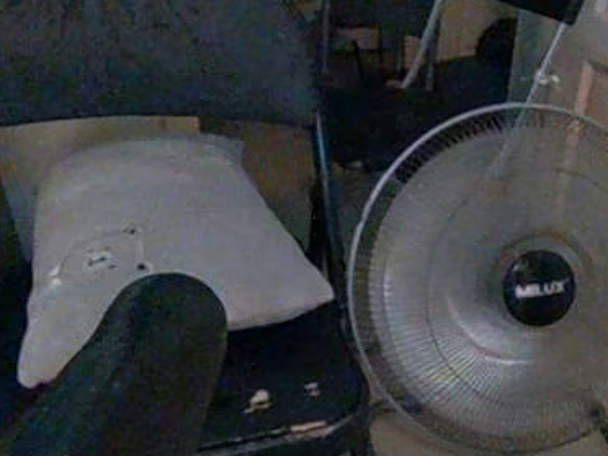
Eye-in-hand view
Q1. Between the point at (46, 317) and the point at (442, 245), how far is it? [mm] A rough figure will do. Spell it out.
A1. Four hundred twenty-seven millimetres

Q2. How much distance lies between the point at (187, 427) and the point at (13, 67), point to point? [mm] A rough figure will do. Spell it out.
A2. Six hundred ninety-five millimetres

Q3. Relative to the camera, is the point at (442, 245) farther off than the point at (205, 368)? Reply YES or NO.
A3. YES

Q4. closer to camera: the point at (74, 192) or the point at (46, 317)?
A4. The point at (46, 317)

Q5. Checking: how far is the point at (273, 409) from the point at (74, 192)? [mm] A rough figure will do. Spell it out.
A5. Three hundred eight millimetres

Q6. Compare the point at (187, 427) with the point at (13, 67): which one is closer to the camera?
A6. The point at (187, 427)

Q7. In this image, is the point at (273, 409) over 400 millimetres away from the camera? Reply YES or NO.
A7. YES

